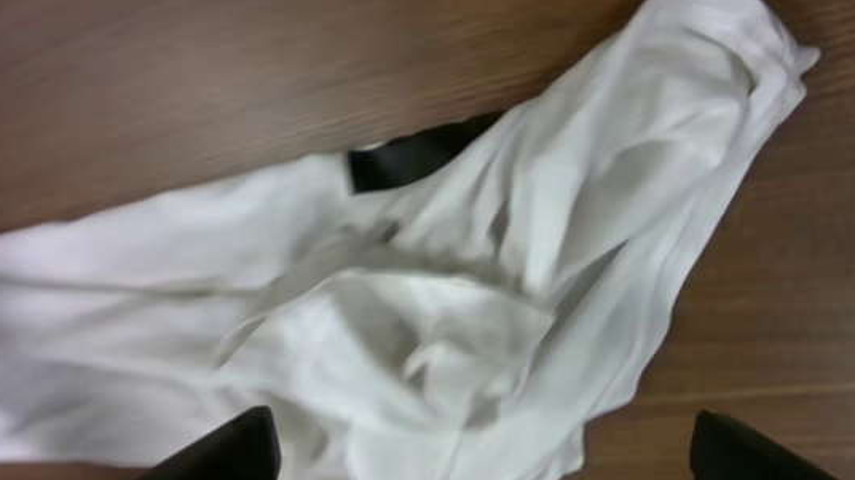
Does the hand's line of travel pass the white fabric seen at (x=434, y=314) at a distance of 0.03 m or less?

No.

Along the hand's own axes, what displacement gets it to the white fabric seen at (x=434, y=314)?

Left by 0.029 m, down by 0.055 m, forward by 0.128 m.

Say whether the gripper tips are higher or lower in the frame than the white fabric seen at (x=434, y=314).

Lower.

